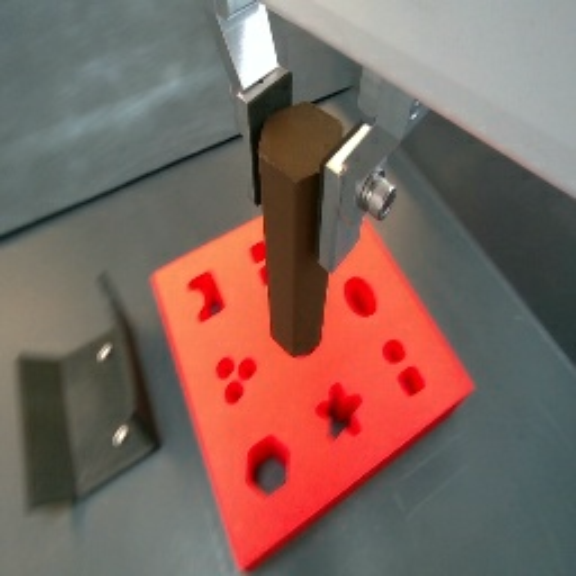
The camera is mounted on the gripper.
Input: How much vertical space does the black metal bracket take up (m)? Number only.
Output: 0.067
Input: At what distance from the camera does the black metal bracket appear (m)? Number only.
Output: 0.348
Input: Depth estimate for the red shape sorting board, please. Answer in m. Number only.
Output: 0.294
